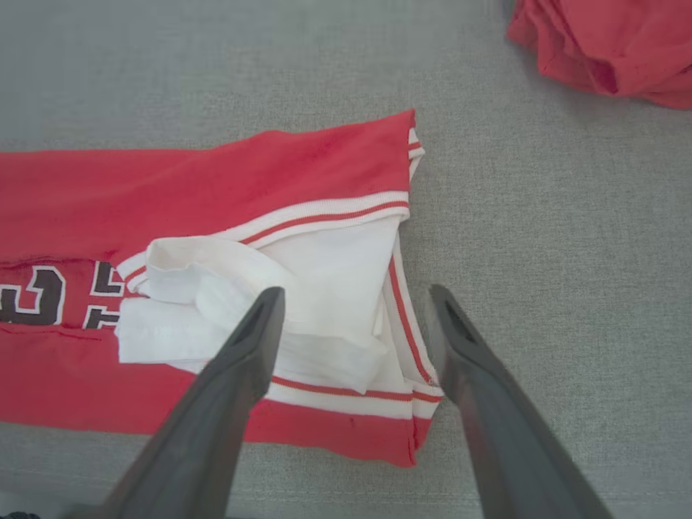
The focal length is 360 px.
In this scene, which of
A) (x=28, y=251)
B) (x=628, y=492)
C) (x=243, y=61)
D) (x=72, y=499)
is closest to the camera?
(x=628, y=492)

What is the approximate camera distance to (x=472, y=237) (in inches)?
8.02

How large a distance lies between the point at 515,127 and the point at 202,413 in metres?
0.236

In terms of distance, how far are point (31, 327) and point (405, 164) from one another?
9.38 inches

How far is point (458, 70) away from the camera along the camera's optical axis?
0.802 feet

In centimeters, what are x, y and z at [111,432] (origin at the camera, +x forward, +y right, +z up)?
(19.7, -13.3, -9.8)

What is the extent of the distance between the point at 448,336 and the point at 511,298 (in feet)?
0.403

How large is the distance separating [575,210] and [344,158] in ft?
0.454

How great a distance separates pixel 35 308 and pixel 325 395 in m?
0.186

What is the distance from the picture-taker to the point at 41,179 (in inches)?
9.56

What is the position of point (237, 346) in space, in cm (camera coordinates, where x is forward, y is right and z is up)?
(8.8, -2.7, -2.2)

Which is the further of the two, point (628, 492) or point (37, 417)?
point (37, 417)

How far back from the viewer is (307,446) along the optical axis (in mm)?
178

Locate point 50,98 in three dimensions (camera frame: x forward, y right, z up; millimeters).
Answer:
(271, -217, 118)

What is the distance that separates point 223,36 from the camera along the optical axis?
0.907ft

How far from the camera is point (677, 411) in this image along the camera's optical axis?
0.556 feet

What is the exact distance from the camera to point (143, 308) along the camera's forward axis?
0.187 meters

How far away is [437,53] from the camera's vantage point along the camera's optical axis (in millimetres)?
251

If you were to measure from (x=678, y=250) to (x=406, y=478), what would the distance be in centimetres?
20.3

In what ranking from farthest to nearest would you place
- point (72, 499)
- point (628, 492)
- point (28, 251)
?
point (28, 251) → point (72, 499) → point (628, 492)

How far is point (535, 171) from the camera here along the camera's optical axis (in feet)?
0.699

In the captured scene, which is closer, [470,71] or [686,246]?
[686,246]

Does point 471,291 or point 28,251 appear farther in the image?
point 28,251
